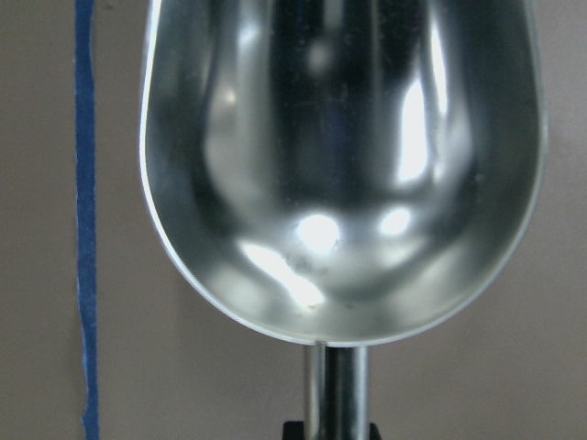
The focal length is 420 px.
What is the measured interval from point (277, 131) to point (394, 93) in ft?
0.138

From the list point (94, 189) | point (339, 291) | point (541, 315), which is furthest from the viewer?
point (541, 315)

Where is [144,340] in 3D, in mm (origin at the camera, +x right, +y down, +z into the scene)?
(-82, 67, 232)

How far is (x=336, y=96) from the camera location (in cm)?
14.4

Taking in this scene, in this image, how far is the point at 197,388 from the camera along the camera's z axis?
238 millimetres

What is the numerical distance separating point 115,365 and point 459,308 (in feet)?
0.620

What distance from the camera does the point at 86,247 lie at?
0.731 feet

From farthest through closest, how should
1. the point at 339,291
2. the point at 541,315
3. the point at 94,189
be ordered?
the point at 541,315 > the point at 94,189 > the point at 339,291

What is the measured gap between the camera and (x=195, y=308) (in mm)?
231

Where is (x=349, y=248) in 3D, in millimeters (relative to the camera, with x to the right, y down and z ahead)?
(18, 10, 138)

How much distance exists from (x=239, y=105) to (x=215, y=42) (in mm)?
24

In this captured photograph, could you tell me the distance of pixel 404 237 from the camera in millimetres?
140

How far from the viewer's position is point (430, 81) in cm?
14.6

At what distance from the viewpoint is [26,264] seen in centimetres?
22.3

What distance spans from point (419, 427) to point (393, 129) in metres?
0.191

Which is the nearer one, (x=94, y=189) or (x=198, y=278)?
(x=198, y=278)

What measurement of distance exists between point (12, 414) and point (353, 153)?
0.784ft

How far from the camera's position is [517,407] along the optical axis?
0.824 ft

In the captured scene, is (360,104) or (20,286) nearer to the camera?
(360,104)

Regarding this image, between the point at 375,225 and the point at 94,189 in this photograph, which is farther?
the point at 94,189

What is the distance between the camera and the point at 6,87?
20.9 cm

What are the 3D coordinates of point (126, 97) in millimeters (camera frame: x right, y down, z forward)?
(-85, -61, 213)

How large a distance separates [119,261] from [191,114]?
0.114 meters
